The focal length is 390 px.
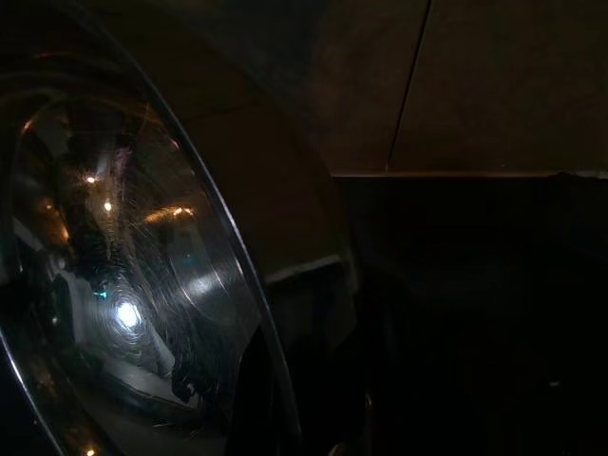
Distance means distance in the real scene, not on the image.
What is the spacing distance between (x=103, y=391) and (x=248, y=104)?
6.41 inches

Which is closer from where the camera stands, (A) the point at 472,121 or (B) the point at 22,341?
(B) the point at 22,341

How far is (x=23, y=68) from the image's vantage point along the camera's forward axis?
4.57 inches

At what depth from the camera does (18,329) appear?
0.550 feet

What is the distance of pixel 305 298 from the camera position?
0.226ft

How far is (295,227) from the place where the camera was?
0.070 metres

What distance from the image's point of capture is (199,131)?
6.3 centimetres

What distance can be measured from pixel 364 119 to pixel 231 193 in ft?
1.001

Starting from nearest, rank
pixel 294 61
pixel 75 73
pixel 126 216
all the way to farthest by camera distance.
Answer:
pixel 75 73 < pixel 126 216 < pixel 294 61

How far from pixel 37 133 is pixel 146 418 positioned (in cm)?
12.5

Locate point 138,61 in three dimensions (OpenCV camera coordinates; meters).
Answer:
(-0.027, -0.026, 0.062)

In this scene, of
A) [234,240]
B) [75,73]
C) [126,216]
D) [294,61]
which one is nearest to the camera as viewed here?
[234,240]

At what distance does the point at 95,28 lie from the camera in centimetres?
6.2

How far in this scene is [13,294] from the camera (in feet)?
0.544

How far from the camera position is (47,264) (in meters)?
0.167

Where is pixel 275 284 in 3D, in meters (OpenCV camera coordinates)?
(-0.005, 0.011, 0.064)

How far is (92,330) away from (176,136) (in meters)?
0.148

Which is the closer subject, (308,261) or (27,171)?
(308,261)

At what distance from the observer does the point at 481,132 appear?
0.372 m

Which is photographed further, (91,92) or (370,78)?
(370,78)

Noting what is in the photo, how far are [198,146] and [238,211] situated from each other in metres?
0.012

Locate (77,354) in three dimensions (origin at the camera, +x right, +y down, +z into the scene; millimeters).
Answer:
(-104, 61, 175)

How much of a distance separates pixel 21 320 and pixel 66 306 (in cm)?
1.9
